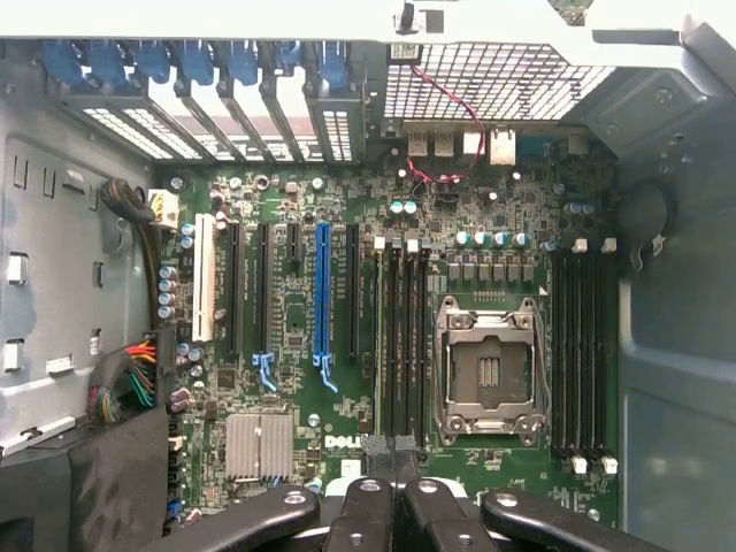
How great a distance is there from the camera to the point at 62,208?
228mm

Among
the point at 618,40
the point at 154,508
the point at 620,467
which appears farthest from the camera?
the point at 620,467

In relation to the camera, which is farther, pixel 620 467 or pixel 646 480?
pixel 620 467

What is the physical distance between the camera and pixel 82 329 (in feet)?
0.809

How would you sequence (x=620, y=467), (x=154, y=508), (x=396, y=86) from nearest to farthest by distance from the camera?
(x=396, y=86) → (x=154, y=508) → (x=620, y=467)

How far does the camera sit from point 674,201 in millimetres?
263

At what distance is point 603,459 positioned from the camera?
0.302 m

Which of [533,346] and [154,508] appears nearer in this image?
[154,508]

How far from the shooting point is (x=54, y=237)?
223 millimetres

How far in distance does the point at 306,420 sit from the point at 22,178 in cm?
21.5

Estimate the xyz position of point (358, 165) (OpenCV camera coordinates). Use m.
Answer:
(-0.006, -0.083, 0.323)

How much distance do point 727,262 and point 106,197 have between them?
0.333 meters

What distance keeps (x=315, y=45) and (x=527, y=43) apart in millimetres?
90

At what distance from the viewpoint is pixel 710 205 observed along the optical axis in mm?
236

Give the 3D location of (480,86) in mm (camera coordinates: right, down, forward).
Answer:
(61, -105, 243)

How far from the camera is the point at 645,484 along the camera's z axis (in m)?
0.287

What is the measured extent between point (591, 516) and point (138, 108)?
380 mm

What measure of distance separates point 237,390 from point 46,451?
5.09 inches

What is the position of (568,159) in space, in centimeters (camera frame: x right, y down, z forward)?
(14.1, -8.5, 31.5)

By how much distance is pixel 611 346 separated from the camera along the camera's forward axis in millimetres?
317

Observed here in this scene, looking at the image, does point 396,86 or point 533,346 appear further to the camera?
point 533,346

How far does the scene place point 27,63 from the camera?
203mm

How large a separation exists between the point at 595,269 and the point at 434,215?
119 millimetres
